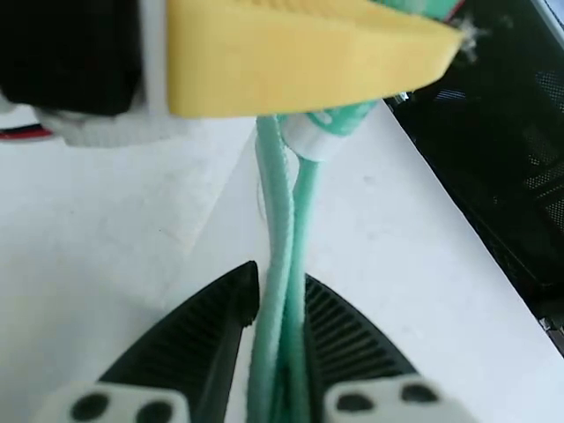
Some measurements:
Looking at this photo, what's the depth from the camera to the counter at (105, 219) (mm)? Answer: 276
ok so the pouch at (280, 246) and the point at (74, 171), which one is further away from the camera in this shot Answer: point at (74, 171)
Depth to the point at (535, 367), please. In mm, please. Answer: 397
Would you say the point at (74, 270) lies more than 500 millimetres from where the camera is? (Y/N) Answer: N
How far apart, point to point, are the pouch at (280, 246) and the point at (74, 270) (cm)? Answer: 19.7
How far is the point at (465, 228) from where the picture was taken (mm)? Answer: 426
